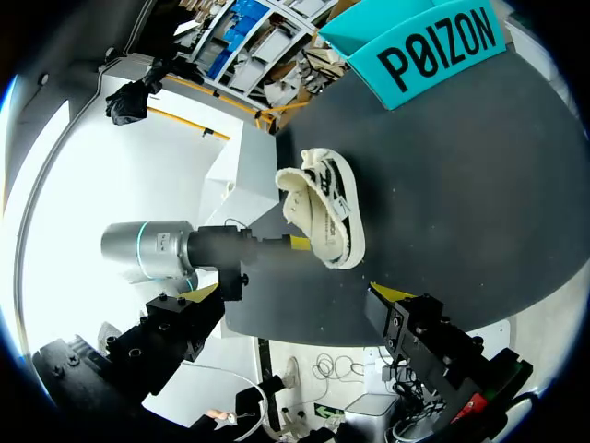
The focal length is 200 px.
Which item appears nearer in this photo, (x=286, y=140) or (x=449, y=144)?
(x=449, y=144)

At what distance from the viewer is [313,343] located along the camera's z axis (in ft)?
1.131

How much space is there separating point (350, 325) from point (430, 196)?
0.833 feet

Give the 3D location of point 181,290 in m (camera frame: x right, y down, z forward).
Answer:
(-0.216, 0.132, 0.301)

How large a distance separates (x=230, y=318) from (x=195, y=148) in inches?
68.43

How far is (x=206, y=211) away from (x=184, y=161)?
48.82 inches

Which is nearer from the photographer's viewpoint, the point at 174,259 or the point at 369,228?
the point at 174,259

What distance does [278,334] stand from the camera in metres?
0.429

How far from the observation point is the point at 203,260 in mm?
262

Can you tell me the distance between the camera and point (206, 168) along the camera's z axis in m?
1.756

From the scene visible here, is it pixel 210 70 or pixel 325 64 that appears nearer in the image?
pixel 325 64

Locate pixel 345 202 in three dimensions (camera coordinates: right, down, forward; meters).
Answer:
(0.082, -0.028, 0.320)

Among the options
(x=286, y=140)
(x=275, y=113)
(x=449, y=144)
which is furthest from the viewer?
(x=275, y=113)

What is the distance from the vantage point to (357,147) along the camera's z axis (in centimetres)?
38.1

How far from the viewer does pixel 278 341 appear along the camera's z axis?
1.487m

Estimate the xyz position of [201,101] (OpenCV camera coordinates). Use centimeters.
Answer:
(-110.3, -136.0, 176.3)

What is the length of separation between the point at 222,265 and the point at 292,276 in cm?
21.5

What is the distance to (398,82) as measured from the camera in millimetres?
259

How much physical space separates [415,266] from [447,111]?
0.918 ft

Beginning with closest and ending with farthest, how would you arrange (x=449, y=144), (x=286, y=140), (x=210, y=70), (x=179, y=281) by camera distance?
1. (x=449, y=144)
2. (x=179, y=281)
3. (x=286, y=140)
4. (x=210, y=70)

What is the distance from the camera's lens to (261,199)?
0.533m

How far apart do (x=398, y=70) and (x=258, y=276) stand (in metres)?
0.611

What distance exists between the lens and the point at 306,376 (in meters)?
1.171
